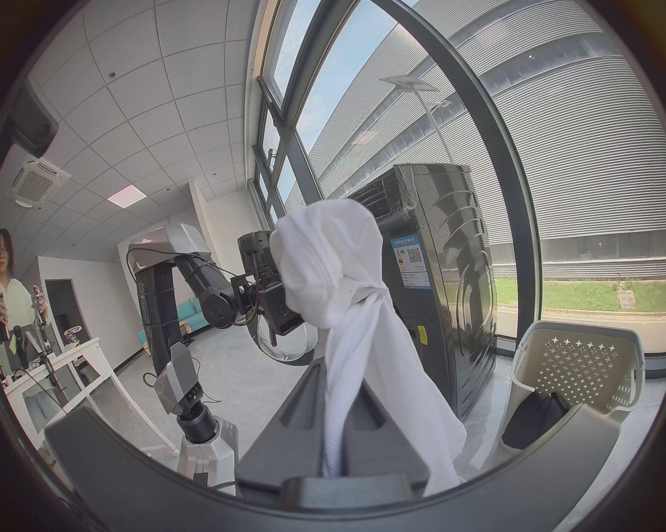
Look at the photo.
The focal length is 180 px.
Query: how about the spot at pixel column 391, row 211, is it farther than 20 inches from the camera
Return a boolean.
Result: false
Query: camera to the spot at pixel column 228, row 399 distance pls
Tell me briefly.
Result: 41.1 inches from the camera.
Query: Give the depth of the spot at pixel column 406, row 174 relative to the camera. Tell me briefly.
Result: The spot at pixel column 406, row 174 sits about 11.6 inches away.
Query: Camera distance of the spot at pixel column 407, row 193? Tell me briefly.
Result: I'd say 11.6 inches.
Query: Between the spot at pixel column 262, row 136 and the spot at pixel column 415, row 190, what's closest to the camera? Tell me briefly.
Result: The closer one is the spot at pixel column 415, row 190.
